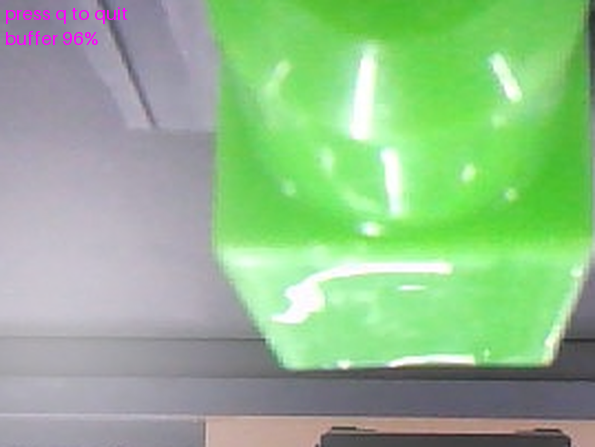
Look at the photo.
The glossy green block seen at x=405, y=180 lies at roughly 83 mm from the camera.
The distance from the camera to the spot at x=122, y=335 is 1025 mm.
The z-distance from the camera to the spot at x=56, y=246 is 862 mm.
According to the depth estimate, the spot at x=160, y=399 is 995 mm from the camera.
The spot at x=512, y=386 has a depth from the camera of 940 mm.
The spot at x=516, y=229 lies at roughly 88 mm from the camera.
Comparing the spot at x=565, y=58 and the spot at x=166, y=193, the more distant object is the spot at x=166, y=193.
